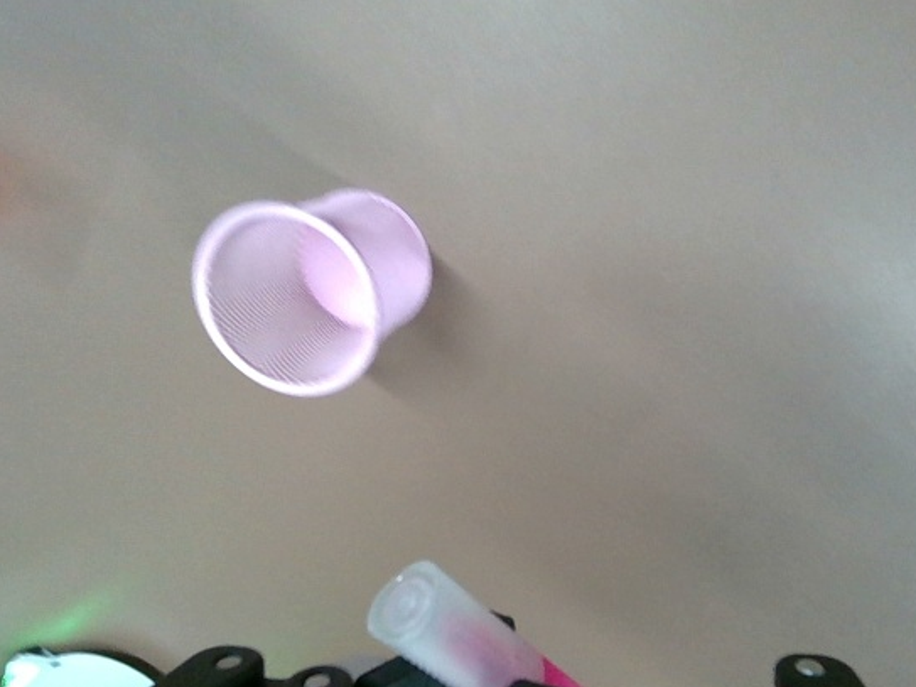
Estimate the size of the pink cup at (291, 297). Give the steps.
Actual span ≈ 12.4 cm
Edges: (197, 311), (431, 278)
Span in the image = √((431 − 197)² + (311 − 278)²) = 236 px
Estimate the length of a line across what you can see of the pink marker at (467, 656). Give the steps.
Actual span ≈ 1.6 cm
Edges: (445, 684), (499, 619)
Span in the image = √((499 − 445)² + (684 − 619)²) = 85 px
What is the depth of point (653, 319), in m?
0.379
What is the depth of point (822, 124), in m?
0.326
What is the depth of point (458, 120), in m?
0.349
